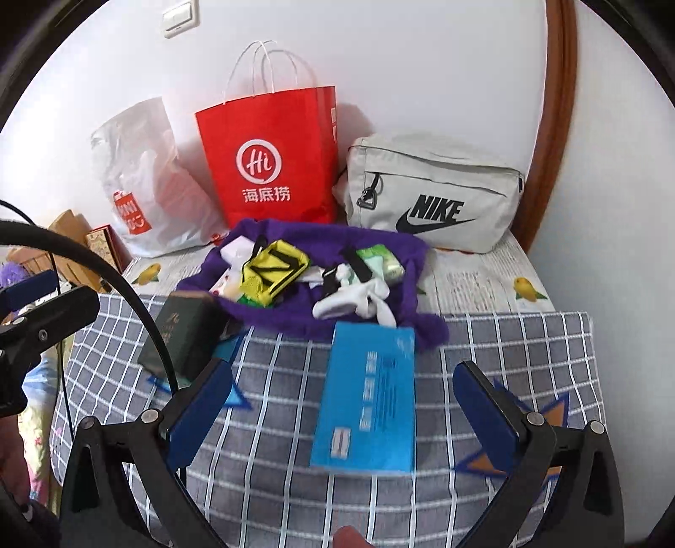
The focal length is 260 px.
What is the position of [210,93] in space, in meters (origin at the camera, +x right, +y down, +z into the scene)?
(-0.281, -0.409, 0.380)

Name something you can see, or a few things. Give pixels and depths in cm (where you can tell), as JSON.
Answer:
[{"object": "blue box", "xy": [367, 396], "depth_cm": 22.0}, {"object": "black cable", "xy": [127, 287]}, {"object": "green book", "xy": [182, 333], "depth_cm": 26.9}, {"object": "socks", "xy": [355, 302], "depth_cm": 30.4}, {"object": "purple cloth", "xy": [322, 242], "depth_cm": 45.5}]

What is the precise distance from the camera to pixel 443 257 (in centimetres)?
44.1

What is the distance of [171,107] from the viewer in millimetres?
385

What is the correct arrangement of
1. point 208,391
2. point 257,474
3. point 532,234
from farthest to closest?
point 532,234 → point 257,474 → point 208,391

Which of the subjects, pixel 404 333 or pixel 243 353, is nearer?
pixel 404 333

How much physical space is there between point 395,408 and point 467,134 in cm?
54.7

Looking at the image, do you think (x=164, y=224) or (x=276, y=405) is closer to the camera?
(x=276, y=405)

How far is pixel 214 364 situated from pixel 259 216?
0.433 metres

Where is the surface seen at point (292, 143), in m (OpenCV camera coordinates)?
(-0.080, -0.229, 0.365)

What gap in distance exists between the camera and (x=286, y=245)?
0.388m

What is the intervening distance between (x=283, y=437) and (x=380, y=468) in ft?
0.387

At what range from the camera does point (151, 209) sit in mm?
367

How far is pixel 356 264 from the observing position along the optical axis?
1.247ft

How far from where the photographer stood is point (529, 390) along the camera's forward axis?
256 millimetres

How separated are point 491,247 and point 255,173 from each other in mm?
460

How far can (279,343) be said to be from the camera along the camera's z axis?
33.1 centimetres

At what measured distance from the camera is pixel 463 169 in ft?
1.268
